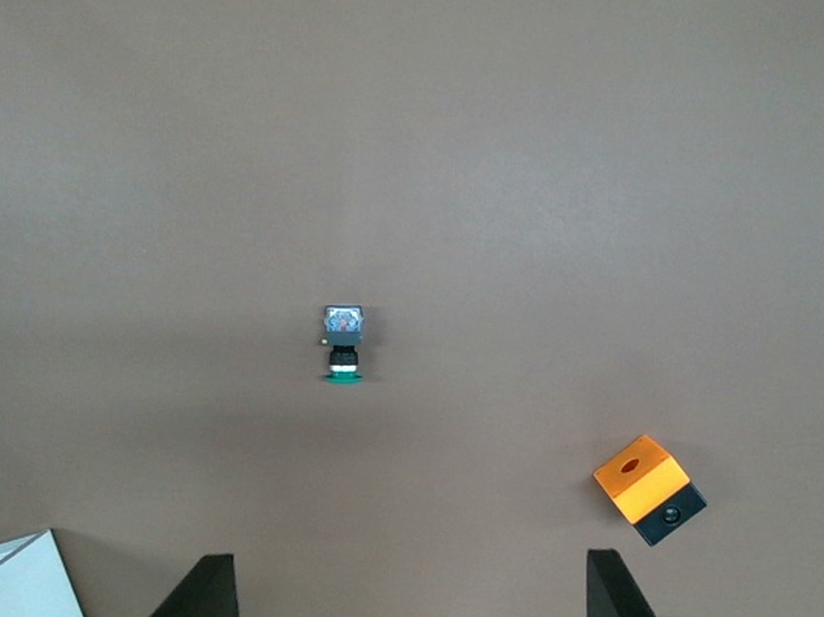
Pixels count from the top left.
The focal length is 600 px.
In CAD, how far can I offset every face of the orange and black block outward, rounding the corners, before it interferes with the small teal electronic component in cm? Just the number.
26.4

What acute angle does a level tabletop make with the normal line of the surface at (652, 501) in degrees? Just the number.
89

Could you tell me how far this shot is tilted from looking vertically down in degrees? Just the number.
5

